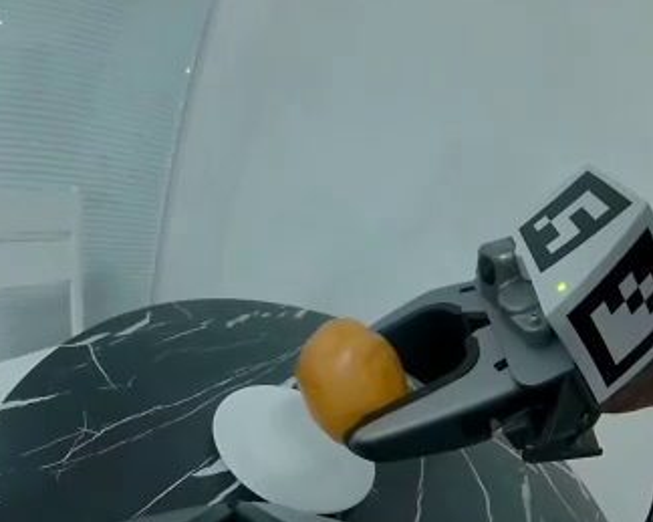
> camera to the surface at column 414, row 125 distance pls
Give it in metres.
0.777
> What's the range from the camera to the plate? Give it in metres. Answer "null" if you can't see it.
0.230
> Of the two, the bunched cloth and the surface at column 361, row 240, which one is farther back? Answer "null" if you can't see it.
null
